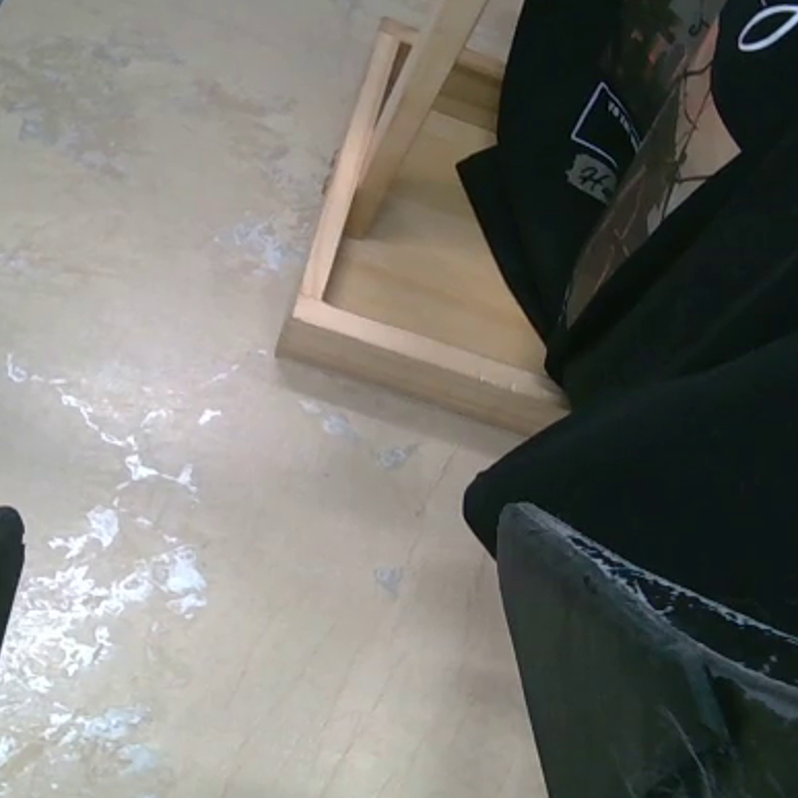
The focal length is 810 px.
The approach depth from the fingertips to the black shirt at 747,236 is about 124 millimeters.
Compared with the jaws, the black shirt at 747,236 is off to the right.
